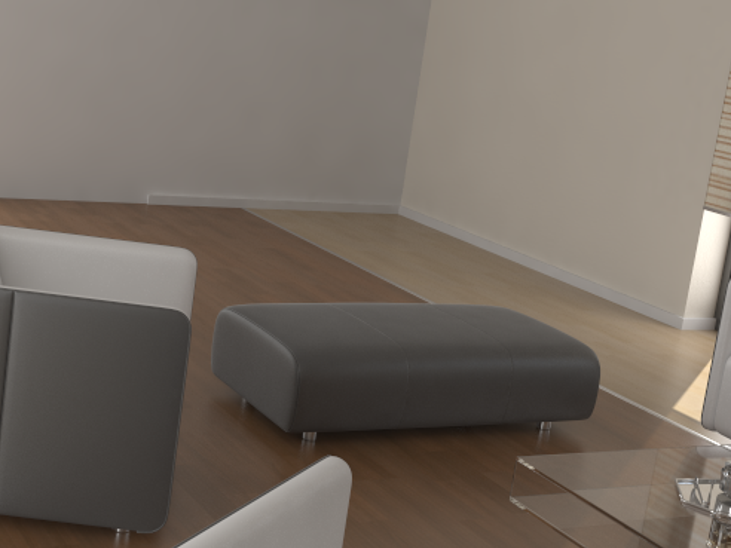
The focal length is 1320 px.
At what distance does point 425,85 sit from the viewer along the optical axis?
29.5 ft

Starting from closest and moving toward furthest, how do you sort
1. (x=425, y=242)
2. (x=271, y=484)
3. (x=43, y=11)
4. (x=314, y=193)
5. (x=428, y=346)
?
(x=271, y=484)
(x=428, y=346)
(x=43, y=11)
(x=425, y=242)
(x=314, y=193)

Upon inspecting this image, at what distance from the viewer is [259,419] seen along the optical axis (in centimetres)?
463

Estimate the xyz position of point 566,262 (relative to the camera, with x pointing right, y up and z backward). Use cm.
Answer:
(115, 7, -777)

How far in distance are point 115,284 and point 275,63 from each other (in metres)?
4.64

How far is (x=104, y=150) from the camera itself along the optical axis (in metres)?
7.99

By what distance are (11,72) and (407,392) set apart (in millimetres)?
4075

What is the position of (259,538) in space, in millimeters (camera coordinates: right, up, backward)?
(-175, -430, -2172)

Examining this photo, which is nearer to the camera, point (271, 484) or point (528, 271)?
point (271, 484)

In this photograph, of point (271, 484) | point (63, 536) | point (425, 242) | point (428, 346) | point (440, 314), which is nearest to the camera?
point (63, 536)

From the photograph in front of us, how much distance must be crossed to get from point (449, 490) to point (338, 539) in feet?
5.90

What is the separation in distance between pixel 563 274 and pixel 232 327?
3.46 m

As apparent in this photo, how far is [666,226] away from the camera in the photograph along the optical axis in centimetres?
711

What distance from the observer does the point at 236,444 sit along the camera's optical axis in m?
4.35

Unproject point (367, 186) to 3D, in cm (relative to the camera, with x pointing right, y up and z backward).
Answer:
(1, 60, -905)

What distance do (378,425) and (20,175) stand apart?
13.2 ft

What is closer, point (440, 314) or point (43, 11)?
point (440, 314)

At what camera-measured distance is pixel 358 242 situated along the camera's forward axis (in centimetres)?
801

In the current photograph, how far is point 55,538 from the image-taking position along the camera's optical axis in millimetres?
3456

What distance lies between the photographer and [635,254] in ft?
24.0

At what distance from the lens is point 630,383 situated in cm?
584

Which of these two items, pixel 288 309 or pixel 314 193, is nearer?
pixel 288 309

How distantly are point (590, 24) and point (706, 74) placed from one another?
37.0 inches
